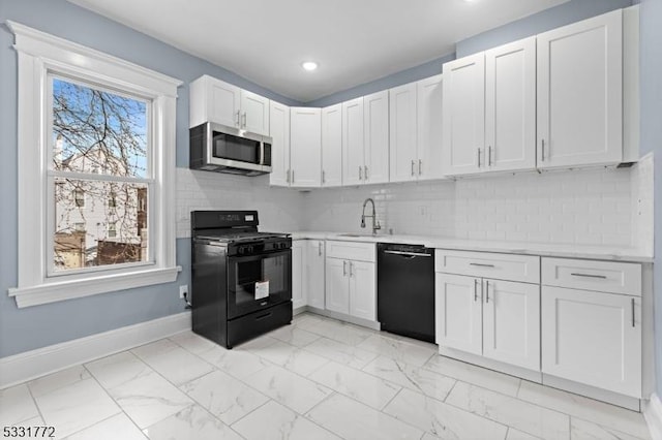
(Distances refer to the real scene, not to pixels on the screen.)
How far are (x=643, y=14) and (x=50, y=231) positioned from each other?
4.21m

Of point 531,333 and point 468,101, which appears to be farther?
point 468,101

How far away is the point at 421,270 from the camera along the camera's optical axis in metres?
2.71

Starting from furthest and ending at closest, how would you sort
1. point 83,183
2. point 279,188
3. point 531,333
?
point 279,188 > point 83,183 > point 531,333

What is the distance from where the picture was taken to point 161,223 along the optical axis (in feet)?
9.53

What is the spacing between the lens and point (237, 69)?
3500 millimetres

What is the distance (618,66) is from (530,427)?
2289mm

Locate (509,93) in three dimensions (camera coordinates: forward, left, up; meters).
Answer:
(2.44, -1.39, 0.99)

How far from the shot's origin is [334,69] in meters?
3.51

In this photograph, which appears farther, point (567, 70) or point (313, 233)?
point (313, 233)

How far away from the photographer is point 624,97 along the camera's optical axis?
2.04 meters

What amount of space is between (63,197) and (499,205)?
357cm

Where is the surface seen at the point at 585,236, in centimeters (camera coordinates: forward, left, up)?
(239, -194, -12)

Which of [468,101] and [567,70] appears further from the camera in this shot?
[468,101]

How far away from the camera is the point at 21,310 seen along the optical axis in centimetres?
216

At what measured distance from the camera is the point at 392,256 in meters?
2.91

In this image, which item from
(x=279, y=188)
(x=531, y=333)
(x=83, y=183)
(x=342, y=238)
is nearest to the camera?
(x=531, y=333)

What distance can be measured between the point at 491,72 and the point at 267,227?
2841mm

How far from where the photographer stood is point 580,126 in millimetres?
2164

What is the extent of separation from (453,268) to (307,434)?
156 centimetres

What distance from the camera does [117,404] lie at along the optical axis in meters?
1.86

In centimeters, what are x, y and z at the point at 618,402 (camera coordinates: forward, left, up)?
(185, -170, -108)

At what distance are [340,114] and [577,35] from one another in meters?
2.19
